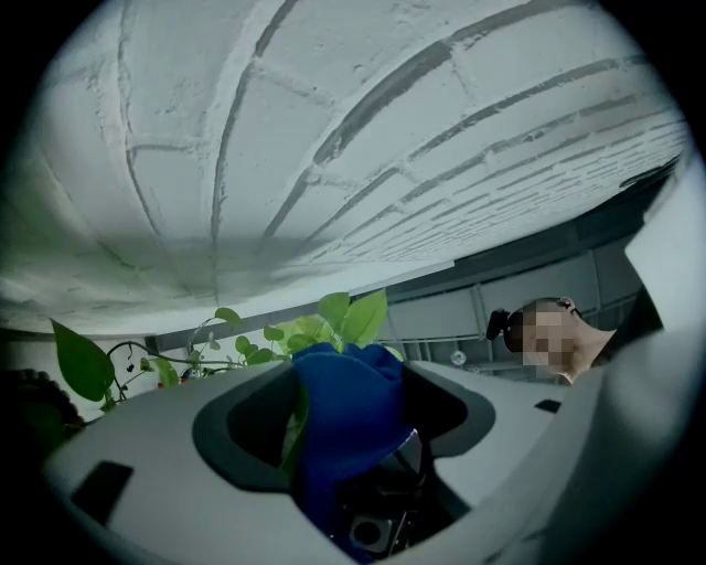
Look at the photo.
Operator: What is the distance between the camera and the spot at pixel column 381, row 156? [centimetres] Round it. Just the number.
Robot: 13
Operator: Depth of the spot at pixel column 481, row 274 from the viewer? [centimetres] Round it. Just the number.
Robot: 183
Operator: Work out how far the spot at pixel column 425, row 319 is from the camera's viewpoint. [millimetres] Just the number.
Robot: 2173
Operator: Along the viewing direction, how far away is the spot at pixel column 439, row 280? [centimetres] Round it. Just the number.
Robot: 228
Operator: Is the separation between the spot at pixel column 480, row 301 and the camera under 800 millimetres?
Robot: no
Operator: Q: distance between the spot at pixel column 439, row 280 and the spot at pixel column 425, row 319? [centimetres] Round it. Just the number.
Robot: 61
